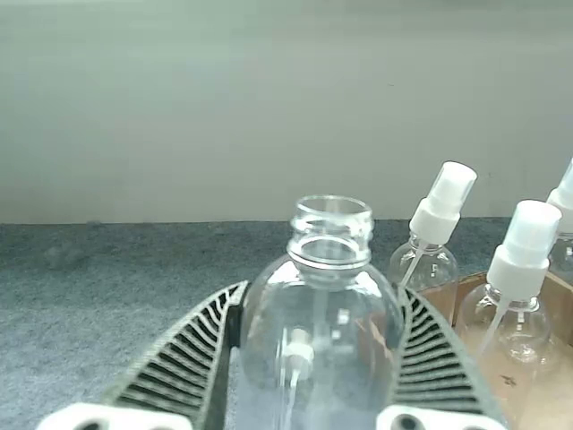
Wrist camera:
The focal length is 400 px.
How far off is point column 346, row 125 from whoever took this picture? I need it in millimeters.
That's 445 millimeters.
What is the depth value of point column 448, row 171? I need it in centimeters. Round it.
It's 21 centimeters away.
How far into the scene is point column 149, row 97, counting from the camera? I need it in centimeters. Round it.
Close to 44 centimeters.
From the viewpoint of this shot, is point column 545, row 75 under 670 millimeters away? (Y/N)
Y
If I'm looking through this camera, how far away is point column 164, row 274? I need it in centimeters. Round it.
Approximately 40 centimeters.
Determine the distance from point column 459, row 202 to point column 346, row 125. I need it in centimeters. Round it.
Somewhere around 25 centimeters.
